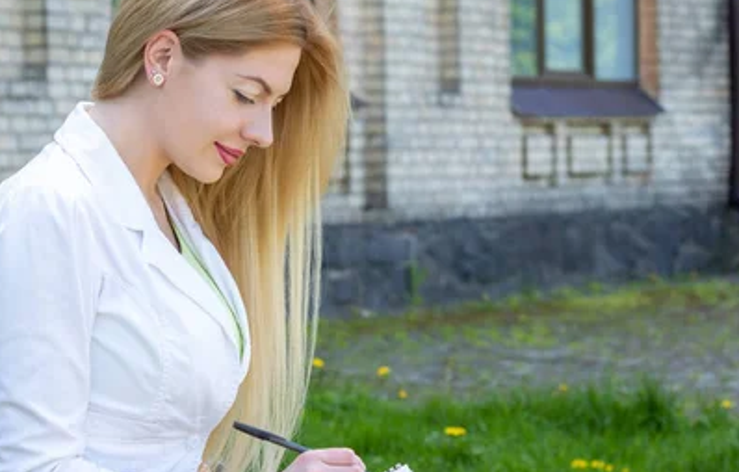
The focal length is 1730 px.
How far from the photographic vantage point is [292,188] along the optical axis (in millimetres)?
2831

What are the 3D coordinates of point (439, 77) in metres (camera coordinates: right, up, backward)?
(0.48, 1.09, -11.84)

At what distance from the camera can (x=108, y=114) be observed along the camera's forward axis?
2.45m

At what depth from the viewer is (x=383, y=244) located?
11.2 m

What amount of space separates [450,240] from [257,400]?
8.95 meters

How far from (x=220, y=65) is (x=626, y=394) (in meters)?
4.39

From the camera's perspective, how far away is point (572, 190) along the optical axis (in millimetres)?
12792

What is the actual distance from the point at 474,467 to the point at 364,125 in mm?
5877

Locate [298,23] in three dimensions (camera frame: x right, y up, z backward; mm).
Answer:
(-101, 300, -2442)

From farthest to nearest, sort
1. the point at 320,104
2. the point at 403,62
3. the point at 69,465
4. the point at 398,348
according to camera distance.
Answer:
the point at 403,62
the point at 398,348
the point at 320,104
the point at 69,465

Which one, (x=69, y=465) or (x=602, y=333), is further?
(x=602, y=333)

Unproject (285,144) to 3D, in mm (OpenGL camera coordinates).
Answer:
(-136, 148, -2792)

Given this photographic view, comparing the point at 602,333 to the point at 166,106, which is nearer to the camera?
the point at 166,106

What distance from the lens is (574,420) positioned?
641cm

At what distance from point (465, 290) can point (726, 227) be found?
3337 mm

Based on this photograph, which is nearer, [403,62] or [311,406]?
[311,406]

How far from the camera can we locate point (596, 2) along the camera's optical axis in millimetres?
13397

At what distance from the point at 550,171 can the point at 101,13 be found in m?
4.26

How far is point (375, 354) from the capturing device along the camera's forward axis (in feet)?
30.3

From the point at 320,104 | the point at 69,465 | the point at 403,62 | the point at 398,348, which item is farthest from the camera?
the point at 403,62

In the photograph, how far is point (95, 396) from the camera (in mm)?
2294

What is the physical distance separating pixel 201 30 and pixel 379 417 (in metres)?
4.16

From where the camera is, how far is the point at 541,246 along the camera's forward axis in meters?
12.5
